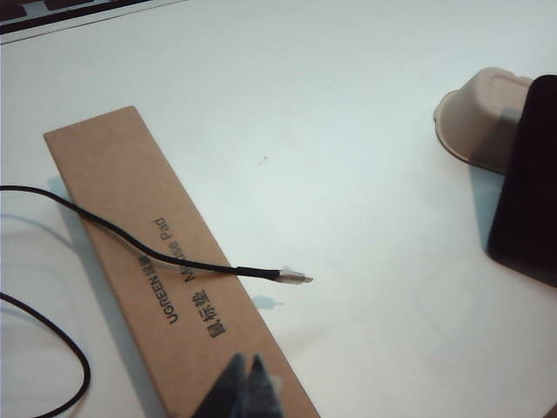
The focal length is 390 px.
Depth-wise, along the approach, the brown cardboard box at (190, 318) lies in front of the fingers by 4.0 in.
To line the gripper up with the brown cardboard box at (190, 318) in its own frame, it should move 1.8 in left and 3.3 in down.
